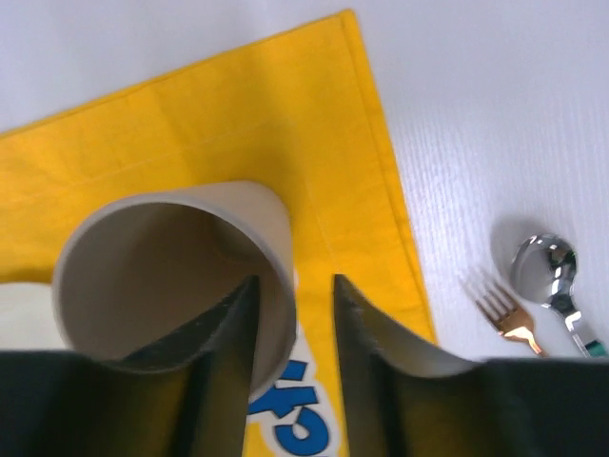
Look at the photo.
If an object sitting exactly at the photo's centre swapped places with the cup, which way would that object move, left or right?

left

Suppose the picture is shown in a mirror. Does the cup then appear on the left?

no

